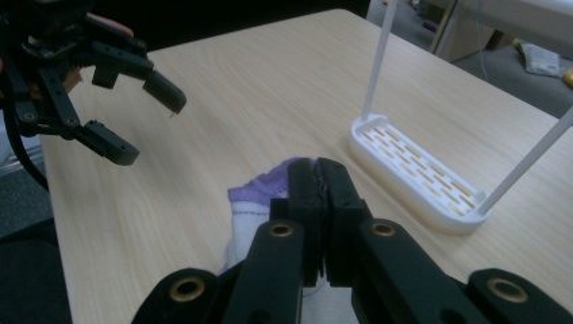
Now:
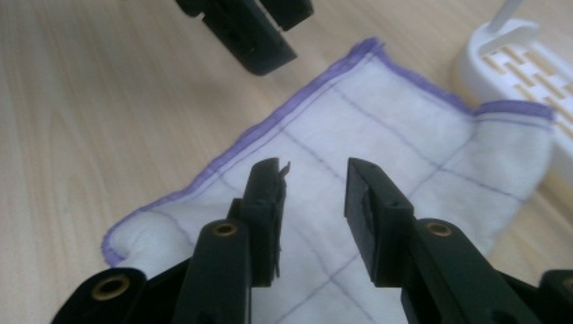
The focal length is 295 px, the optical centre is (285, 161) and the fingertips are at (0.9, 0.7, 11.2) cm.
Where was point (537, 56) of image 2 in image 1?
[390, 131]
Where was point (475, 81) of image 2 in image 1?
[359, 148]
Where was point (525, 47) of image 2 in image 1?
[384, 127]
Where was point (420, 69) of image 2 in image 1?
[332, 142]
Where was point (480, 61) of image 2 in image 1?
[360, 136]
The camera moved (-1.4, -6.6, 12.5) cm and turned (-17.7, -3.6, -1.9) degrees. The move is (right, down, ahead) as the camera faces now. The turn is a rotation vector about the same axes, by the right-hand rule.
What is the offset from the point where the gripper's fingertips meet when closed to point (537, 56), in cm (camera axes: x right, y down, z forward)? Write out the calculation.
Match in image 1: (390, 131)
Lens distortion: small
Without the rotation = (390, 131) rotated by (17.7, 3.6, 1.9) degrees = (424, 35)
Parallax in x = 424 - 537 = -113 px
Pixels from centre = 424 - 285 = 139 px
Depth = (focal length × move right - pixels from centre × move ahead) / parallax = (295 × (-1.4) - 139 × 12.5) / (-113) = (-413 - 1737.5) / (-113) = -2150.5 / (-113) = 19.0 cm
Right of the camera ≈ 16.4 cm
Down from the camera ≈ -6.9 cm
Offset = (right, down, depth) - fingertips = (16.4, -6.9, 19.0) - (0.9, 0.7, 11.2) = (15.5, -7.6, 7.8) cm
Between the fingers? no
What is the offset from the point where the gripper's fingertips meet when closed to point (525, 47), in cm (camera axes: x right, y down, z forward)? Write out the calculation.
Match in image 1: (384, 127)
Lens distortion: small
Without the rotation = (384, 127) rotated by (17.7, 3.6, 1.9) degrees = (418, 30)
Parallax in x = 418 - 525 = -107 px
Pixels from centre = 418 - 285 = 133 px
Depth = (focal length × move right - pixels from centre × move ahead) / parallax = (295 × (-1.4) - 133 × 12.5) / (-107) = (-413 - 1662.5) / (-107) = -2075.5 / (-107) = 19.4 cm
Right of the camera ≈ 15.9 cm
Down from the camera ≈ -7.6 cm
Offset = (right, down, depth) - fingertips = (15.9, -7.6, 19.4) - (0.9, 0.7, 11.2) = (15.0, -8.3, 8.2) cm
Between the fingers? no
